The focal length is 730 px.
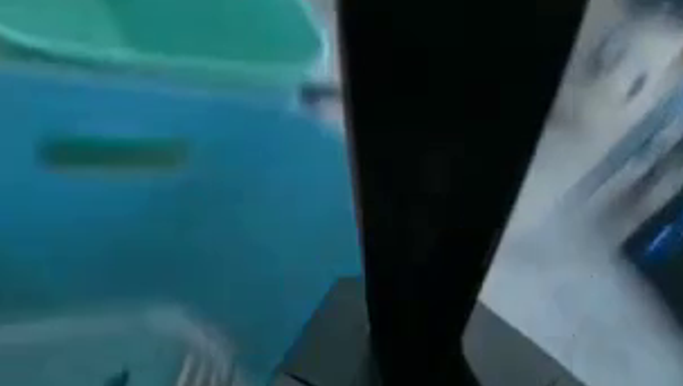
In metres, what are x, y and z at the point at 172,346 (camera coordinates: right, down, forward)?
(-0.073, 0.066, 0.316)

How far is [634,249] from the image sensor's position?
2691 millimetres

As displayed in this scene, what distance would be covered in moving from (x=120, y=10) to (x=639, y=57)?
3473 millimetres

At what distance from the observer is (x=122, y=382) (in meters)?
0.291

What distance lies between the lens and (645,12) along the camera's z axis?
11.476 ft

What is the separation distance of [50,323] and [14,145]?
0.092 metres

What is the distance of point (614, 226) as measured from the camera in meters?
2.828

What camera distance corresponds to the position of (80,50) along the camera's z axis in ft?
0.766

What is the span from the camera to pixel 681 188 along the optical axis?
8.831 ft

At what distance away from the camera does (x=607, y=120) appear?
3.562 m

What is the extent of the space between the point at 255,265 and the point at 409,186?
0.255 m

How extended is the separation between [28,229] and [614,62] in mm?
3727

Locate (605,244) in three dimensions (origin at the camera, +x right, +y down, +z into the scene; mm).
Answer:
(943, 187, 2666)

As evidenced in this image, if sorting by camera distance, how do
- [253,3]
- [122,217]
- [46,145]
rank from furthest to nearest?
[253,3]
[122,217]
[46,145]

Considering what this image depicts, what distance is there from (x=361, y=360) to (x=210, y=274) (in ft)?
0.823

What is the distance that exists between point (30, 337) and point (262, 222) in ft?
0.336

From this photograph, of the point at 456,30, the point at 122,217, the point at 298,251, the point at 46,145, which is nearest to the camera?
the point at 456,30

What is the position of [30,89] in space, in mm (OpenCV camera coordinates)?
(-94, -31, 219)

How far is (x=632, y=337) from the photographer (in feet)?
7.547

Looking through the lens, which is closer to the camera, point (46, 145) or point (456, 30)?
point (456, 30)

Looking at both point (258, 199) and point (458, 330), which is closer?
point (458, 330)

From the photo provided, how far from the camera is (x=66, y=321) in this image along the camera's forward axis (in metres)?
0.296

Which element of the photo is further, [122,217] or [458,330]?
[122,217]
